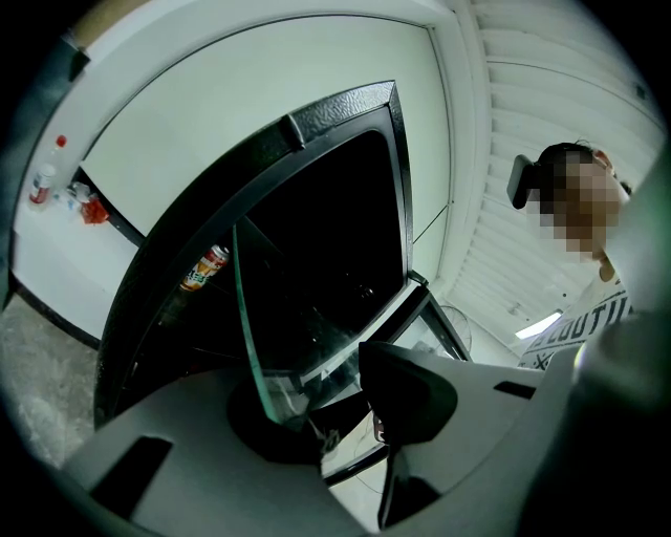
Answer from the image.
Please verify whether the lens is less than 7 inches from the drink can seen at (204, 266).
No.
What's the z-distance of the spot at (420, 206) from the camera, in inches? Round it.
Somewhere near 47 inches.
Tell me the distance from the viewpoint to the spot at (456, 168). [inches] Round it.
Its depth is about 46 inches.
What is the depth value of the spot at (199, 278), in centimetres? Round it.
It's about 24 centimetres away.
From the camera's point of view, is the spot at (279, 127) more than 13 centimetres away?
No.
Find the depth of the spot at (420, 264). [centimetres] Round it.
It's about 186 centimetres away.
